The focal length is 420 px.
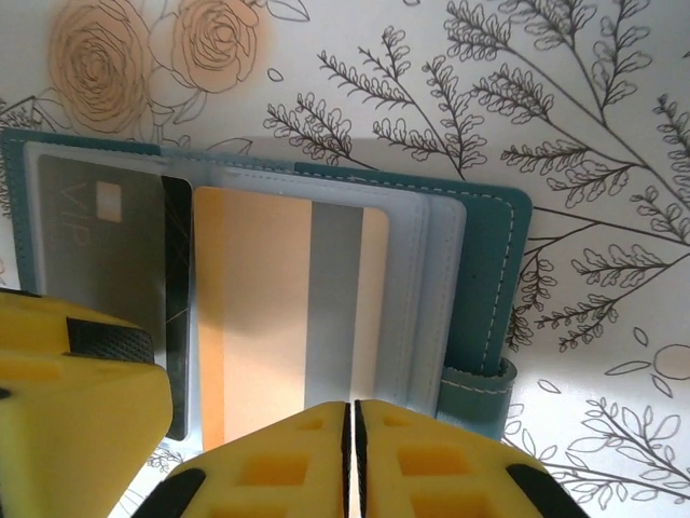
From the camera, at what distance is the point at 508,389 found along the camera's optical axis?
0.100 metres

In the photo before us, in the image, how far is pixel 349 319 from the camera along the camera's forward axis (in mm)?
102

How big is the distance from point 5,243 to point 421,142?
6.14 inches

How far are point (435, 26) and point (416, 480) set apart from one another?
92mm

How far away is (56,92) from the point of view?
0.132 m

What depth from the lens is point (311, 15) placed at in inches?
4.03

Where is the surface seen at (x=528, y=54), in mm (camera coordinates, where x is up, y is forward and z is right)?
(44, 90, 39)

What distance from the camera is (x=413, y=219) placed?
0.090 metres

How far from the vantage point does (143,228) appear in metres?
0.119

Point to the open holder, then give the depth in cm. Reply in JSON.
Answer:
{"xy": [491, 270], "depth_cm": 9.7}

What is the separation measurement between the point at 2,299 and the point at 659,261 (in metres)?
0.160

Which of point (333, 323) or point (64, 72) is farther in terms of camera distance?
point (64, 72)

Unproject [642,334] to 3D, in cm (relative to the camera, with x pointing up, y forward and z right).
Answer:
(-1.7, 9.6, 6.7)

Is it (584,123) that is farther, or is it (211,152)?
(211,152)

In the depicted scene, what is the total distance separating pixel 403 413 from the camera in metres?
0.081

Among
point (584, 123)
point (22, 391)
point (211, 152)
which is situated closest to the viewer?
point (22, 391)

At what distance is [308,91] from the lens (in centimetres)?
10.7
